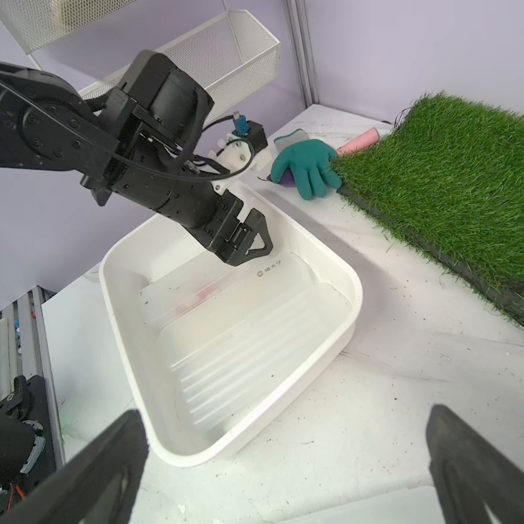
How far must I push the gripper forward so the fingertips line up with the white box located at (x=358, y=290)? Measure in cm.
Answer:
19 cm.
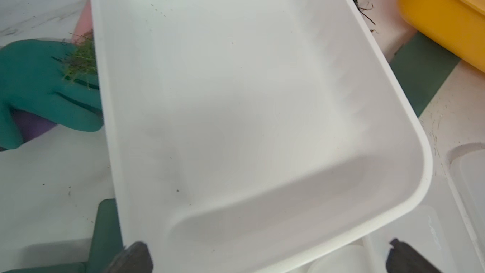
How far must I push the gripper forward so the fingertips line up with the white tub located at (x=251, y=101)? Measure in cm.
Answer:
20 cm.
